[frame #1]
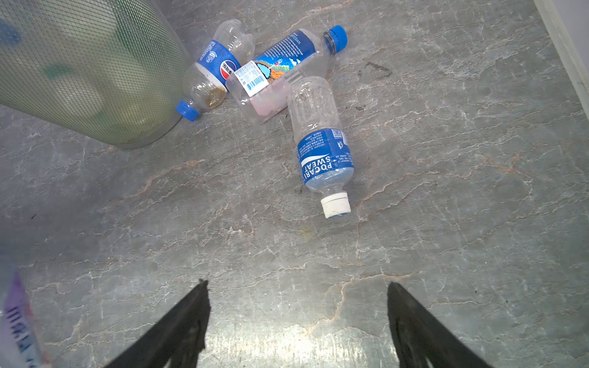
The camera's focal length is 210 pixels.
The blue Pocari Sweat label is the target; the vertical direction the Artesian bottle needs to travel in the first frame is down.
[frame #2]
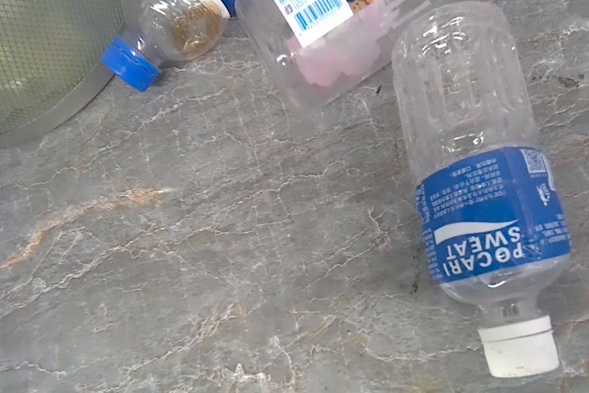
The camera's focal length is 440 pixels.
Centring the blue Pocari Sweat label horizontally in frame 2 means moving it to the left.
